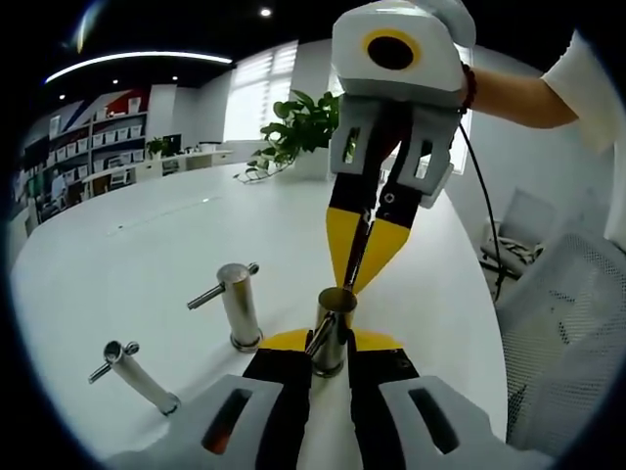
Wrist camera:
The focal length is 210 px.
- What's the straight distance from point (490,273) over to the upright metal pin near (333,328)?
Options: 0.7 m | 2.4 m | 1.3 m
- 2.4 m
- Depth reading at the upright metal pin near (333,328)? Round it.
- 0.1 m
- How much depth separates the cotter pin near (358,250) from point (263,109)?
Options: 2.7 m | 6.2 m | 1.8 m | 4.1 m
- 2.7 m
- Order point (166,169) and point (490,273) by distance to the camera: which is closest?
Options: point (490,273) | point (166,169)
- point (490,273)
